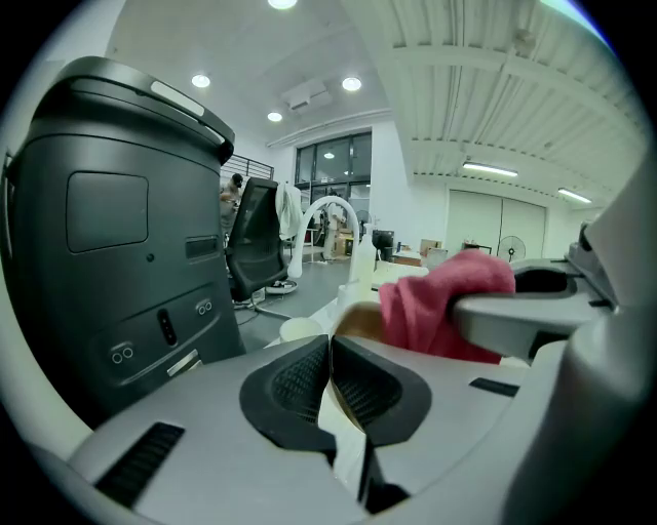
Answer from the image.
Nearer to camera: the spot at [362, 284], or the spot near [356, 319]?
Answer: the spot near [356, 319]
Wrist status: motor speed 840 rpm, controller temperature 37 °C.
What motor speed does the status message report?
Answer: The reported motor speed is 840 rpm.
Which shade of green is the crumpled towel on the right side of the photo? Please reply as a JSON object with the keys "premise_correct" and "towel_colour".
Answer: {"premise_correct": false, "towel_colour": "pinkish red"}
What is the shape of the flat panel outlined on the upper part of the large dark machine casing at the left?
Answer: Square with rounded corners
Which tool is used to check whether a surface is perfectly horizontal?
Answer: A spirit level
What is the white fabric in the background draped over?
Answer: The white fabric is draped over the black office chair.
